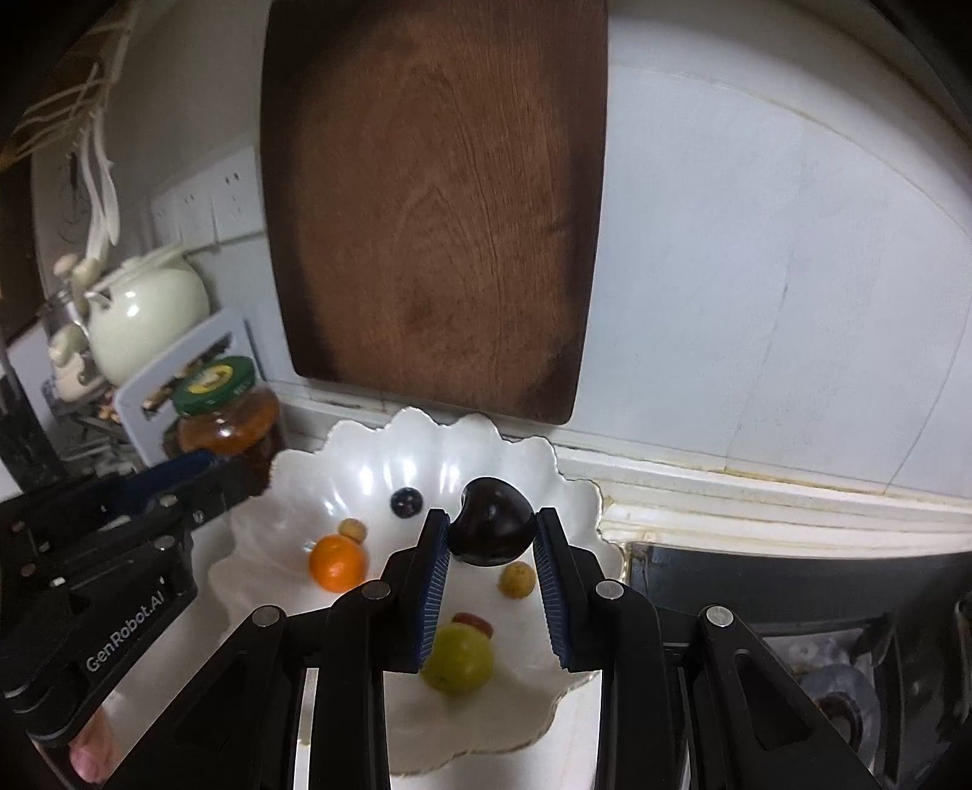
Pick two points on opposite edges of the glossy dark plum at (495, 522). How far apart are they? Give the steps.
True span ≈ 2.8 cm
Endpoints: (478, 565), (510, 485)
Apparent span = √((510 - 478)² + (565 - 485)²) = 86 px
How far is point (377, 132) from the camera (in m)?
0.19
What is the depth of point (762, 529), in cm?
29.7
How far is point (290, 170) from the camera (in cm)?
21.6
